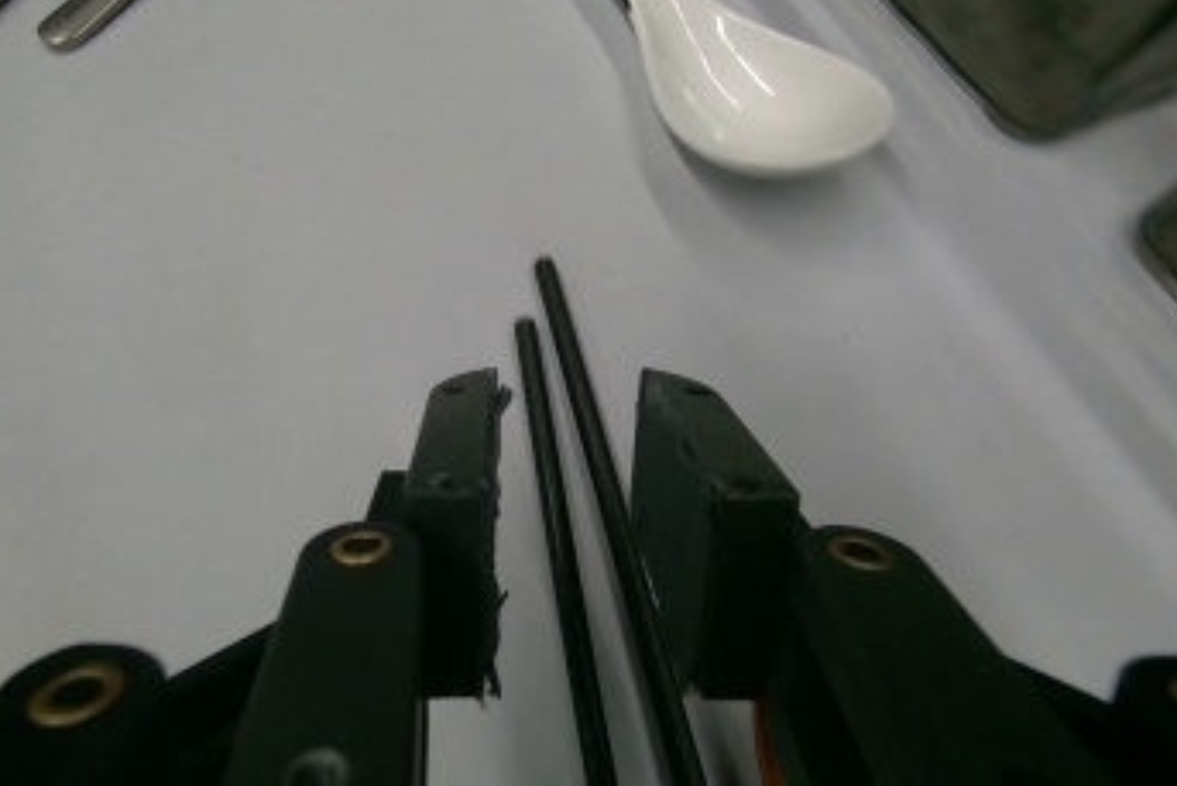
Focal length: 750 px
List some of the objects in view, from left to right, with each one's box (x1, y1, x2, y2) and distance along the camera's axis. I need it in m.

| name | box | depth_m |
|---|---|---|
| black chopstick | [515, 319, 618, 786] | 0.133 |
| black chopstick | [535, 257, 707, 786] | 0.120 |

